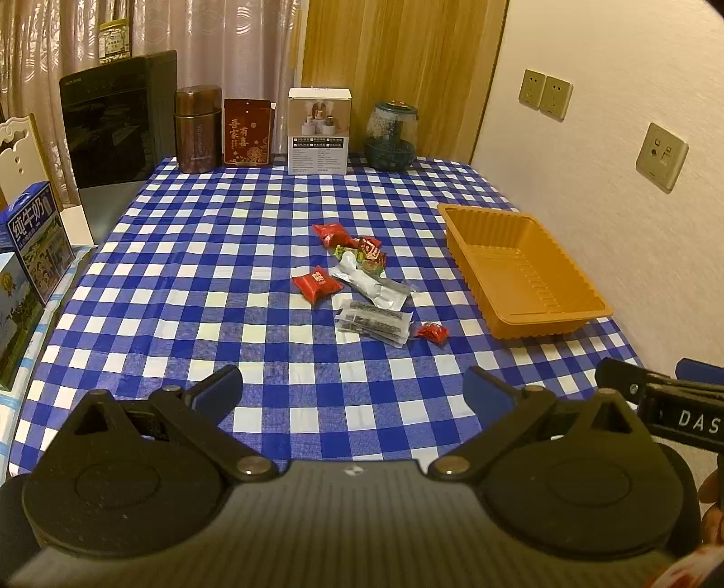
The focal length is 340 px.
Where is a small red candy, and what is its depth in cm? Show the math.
Location: (315, 284)
Endpoints: (311, 272), (324, 296)
Span in pixels = sqrt((324 - 311)^2 + (296 - 272)^2) = 27 px
Physical span: about 3.5 cm
Distance from the camera = focal length * physical span / span in pixels = 340 * 3.5 / 27 = 44.1 cm
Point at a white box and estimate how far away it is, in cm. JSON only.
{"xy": [317, 113], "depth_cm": 63.7}
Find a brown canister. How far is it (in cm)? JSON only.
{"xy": [197, 117], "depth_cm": 60.8}
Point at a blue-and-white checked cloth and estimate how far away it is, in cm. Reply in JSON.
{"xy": [187, 291], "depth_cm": 41.3}
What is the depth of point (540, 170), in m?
0.638
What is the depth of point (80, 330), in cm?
32.9
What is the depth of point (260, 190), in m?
0.649
